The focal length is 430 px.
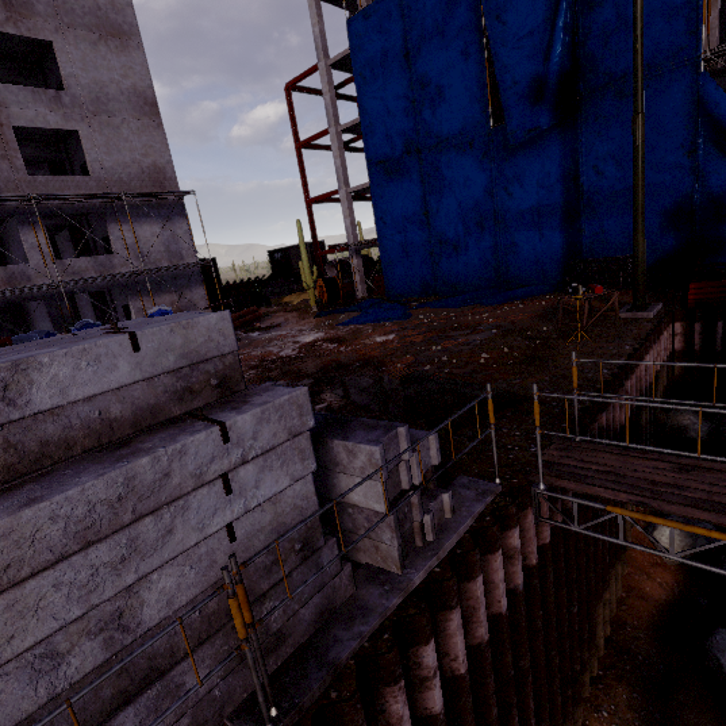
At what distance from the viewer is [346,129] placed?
2961 centimetres

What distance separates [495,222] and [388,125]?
864 cm

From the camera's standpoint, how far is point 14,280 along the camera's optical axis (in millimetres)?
20162

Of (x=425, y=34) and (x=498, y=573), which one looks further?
(x=425, y=34)

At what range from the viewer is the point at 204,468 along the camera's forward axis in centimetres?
312

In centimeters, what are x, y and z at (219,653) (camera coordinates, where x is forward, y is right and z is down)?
(323, -109, 220)

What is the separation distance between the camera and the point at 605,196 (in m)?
19.1

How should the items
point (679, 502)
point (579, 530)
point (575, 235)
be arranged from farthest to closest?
1. point (575, 235)
2. point (579, 530)
3. point (679, 502)

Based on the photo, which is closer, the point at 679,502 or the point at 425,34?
the point at 679,502

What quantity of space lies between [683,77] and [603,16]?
13.1 ft

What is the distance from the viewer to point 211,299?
3486cm

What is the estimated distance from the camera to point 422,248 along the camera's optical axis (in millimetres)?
25755

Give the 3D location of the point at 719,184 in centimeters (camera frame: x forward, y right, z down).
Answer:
(1654, 1322, -662)

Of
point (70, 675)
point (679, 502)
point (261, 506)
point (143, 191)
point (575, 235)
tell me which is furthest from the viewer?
point (143, 191)

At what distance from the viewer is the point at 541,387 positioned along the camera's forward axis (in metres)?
9.19

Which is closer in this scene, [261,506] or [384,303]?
[261,506]

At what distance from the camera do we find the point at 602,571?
917cm

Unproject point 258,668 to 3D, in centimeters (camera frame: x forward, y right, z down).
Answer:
(353, -87, 253)

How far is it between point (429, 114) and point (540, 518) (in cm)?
2308

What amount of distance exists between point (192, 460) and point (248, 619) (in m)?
1.22

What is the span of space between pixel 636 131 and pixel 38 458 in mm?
15997

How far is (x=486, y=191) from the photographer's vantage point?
2236cm

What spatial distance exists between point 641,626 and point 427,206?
21193mm
